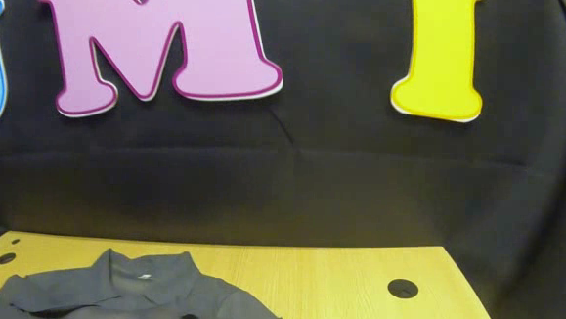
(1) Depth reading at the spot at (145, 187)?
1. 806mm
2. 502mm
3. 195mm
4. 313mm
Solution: 2. 502mm
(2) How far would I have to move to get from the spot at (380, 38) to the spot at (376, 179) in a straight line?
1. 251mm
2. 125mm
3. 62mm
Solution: 1. 251mm
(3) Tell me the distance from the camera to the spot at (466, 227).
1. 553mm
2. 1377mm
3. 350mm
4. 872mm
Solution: 1. 553mm
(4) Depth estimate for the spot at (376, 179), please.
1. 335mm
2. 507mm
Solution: 2. 507mm
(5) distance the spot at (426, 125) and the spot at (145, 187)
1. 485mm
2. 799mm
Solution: 1. 485mm
